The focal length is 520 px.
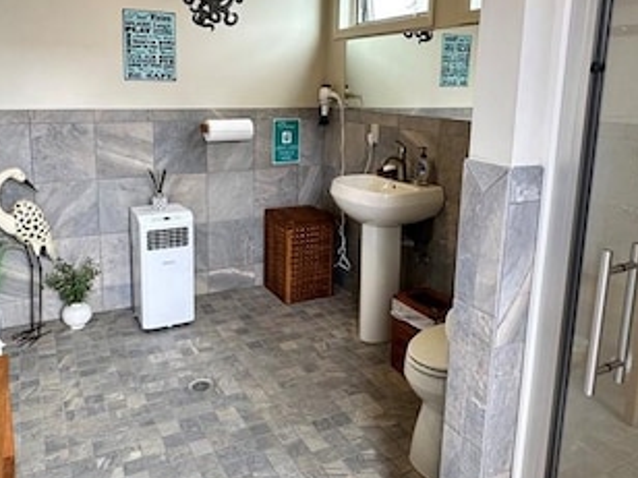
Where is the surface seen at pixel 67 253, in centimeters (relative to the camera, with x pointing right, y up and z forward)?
(-149, -6, 306)

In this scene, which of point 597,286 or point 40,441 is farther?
point 40,441

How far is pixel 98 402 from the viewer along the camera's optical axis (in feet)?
7.91

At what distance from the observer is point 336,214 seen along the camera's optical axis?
12.0 ft

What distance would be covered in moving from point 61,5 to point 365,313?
2.40 m

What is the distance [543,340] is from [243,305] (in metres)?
2.34

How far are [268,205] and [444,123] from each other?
55.3 inches

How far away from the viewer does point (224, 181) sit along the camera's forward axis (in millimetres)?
3417

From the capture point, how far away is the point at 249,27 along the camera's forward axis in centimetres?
322

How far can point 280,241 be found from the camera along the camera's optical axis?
11.2 feet

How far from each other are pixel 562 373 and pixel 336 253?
2.37m

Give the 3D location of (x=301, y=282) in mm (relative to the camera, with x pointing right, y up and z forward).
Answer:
(-124, -249, 3448)

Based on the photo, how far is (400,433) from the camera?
2.30 m

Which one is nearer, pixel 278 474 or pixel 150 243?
pixel 278 474

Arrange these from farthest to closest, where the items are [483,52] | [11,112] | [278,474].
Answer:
[11,112], [278,474], [483,52]

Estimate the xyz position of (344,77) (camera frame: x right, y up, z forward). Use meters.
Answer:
(0.17, 1.11, 3.42)

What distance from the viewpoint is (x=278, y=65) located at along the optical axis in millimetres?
3395

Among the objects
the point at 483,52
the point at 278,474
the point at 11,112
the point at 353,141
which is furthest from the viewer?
the point at 353,141

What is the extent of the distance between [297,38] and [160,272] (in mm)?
1768

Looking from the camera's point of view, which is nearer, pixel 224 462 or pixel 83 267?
pixel 224 462

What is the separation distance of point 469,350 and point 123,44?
2.59m

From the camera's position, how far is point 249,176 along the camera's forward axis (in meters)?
3.49

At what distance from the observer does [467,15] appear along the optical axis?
8.16 feet
